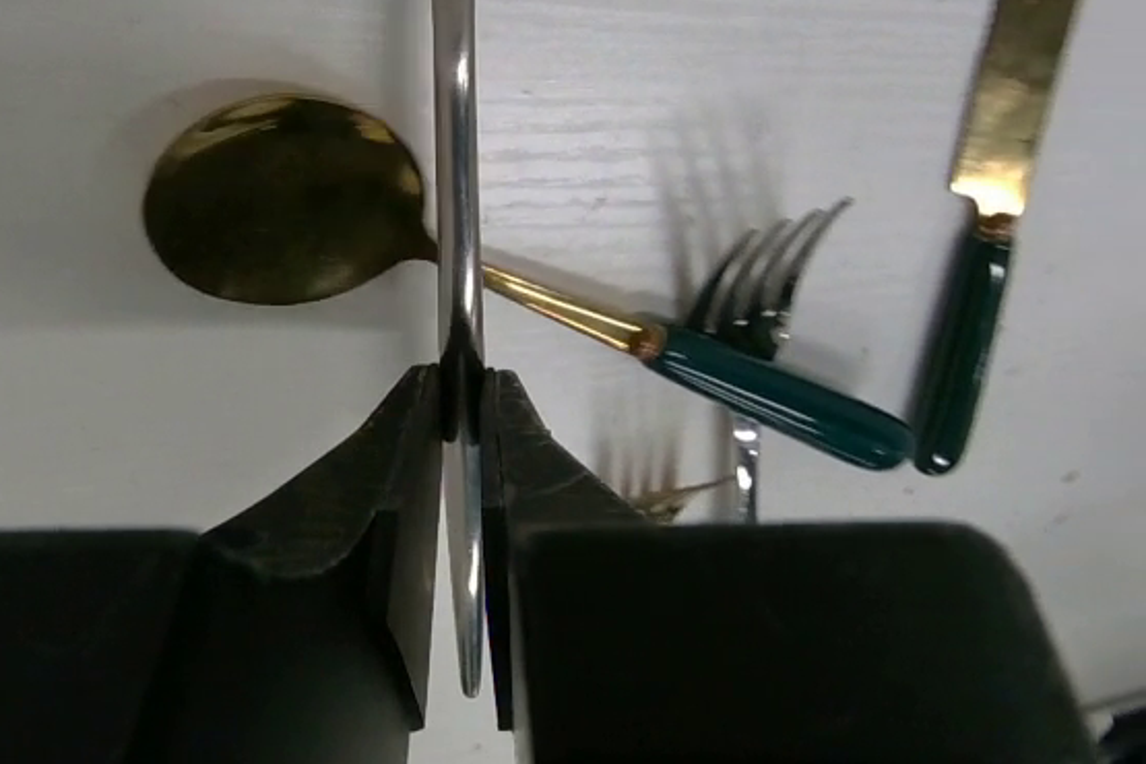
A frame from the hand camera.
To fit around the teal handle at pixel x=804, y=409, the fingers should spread 1.2 cm.
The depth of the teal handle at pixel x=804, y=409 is 18.2 cm.
